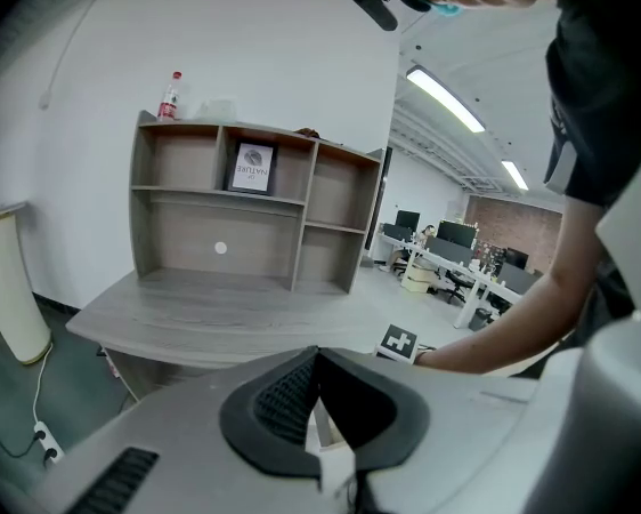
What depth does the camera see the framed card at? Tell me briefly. 57.5 cm, roughly.
